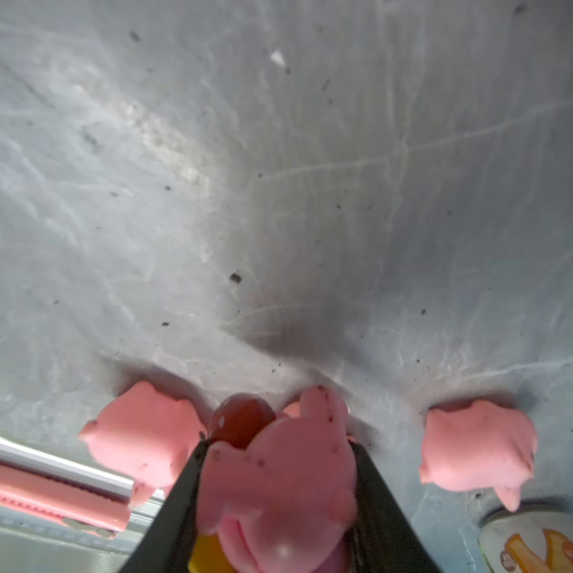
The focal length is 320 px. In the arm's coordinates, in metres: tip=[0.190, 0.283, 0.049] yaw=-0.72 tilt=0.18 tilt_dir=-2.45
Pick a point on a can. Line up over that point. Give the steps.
Can: at (543, 545)
Spot straight below the gripper: (279, 356)
Offset right in the picture ≈ 0.150 m
Offset up in the picture ≈ -0.125 m
Picture right, in the arm's axes = (cos(yaw), sin(yaw)) = (cos(-0.72), sin(-0.72)) = (0.752, -0.659)
Picture up, in the arm's axes = (-sin(yaw), cos(yaw)) = (0.659, 0.752)
Move = offset right × picture right + offset up × picture up = 0.150 × (0.752, -0.659) + (-0.125) × (0.659, 0.752) = (0.030, -0.193) m
Target = tip + move = (0.190, 0.283) + (0.030, -0.193) = (0.220, 0.090) m
Distance to move = √(0.030² + (-0.193)²) = 0.195 m
Lined up already (within 0.02 m)? 0.195 ≥ 0.02, so no
